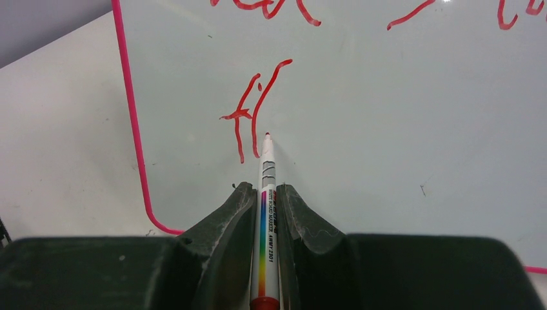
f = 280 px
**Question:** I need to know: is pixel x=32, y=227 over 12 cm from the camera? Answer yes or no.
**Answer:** yes

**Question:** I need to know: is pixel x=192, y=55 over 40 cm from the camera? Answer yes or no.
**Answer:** no

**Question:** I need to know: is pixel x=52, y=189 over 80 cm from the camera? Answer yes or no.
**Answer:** no

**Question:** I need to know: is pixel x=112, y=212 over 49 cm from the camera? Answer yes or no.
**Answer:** no

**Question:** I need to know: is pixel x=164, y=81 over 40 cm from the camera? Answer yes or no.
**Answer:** no

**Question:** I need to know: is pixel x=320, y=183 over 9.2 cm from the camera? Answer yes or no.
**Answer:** yes

